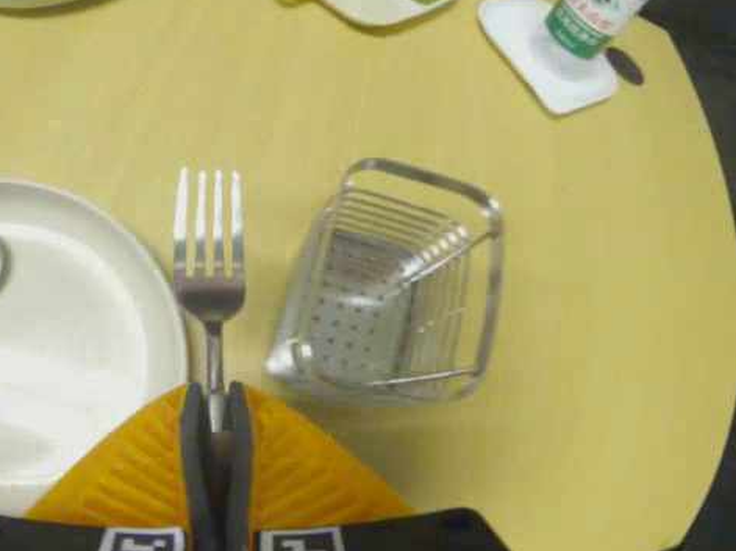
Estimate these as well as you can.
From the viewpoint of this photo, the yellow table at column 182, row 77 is 30.6 cm away.
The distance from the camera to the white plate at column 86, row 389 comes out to 22.9 cm.
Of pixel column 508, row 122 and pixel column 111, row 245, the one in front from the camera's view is pixel column 111, row 245.
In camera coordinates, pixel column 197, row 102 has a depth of 30.5 cm.
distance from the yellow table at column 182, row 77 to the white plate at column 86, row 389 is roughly 24.1 cm
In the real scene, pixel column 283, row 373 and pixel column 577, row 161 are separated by 30.0 cm, point to point.
